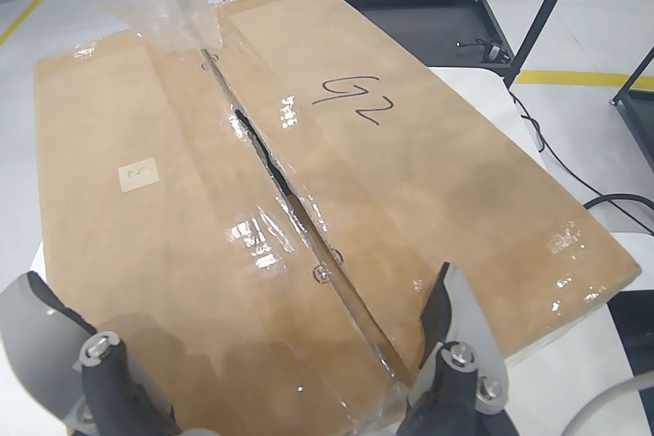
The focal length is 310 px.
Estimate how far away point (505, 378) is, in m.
0.08
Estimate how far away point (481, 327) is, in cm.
8.9
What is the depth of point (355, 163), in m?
0.16
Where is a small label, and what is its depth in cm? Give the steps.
Position in the image: (136, 175)
Opposite edges: (119, 180), (155, 169)
Apparent size = sqrt((155 - 119)^2 + (180 - 169)^2) = 38 px
Actual size: about 2.0 cm
Depth = focal length * actual size / apparent size = 310 * 2.0 / 38 = 16.3 cm
